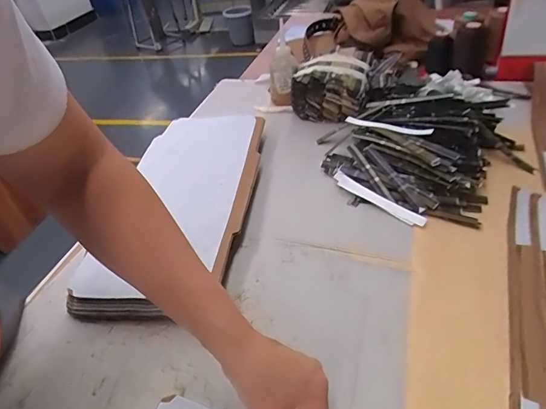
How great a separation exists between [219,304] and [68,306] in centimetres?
24.5

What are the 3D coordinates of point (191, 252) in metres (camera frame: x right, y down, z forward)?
(-0.071, 0.042, 0.362)

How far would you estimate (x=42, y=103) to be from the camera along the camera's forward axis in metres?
0.281

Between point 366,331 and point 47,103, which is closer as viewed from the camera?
point 47,103

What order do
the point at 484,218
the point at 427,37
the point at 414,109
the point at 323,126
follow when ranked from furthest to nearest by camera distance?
the point at 427,37
the point at 323,126
the point at 414,109
the point at 484,218

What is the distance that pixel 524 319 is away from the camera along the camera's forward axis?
43.8 cm

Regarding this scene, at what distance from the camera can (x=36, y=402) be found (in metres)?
0.418

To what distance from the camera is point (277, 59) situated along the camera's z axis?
2.738ft

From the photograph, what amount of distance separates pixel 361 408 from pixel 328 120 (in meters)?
0.545

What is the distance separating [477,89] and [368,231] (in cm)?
43.0

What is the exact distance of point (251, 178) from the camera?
0.645 m

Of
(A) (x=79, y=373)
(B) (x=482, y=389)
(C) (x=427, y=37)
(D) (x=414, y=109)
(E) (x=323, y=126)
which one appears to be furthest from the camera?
(C) (x=427, y=37)

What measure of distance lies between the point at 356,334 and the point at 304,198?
251 mm

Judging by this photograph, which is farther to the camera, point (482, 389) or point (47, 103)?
point (482, 389)

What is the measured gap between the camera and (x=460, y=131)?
649 millimetres

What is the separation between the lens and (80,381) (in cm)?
43.1

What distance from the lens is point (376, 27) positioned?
3.122ft

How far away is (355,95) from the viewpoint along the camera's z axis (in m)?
0.755

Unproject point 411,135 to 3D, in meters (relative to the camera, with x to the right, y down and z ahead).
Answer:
(0.215, -0.108, 0.651)

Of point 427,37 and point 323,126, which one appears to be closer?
point 323,126

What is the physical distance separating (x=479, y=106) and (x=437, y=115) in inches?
2.88

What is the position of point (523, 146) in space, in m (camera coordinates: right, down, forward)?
(0.404, -0.094, 0.675)

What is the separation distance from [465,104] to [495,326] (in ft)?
1.263
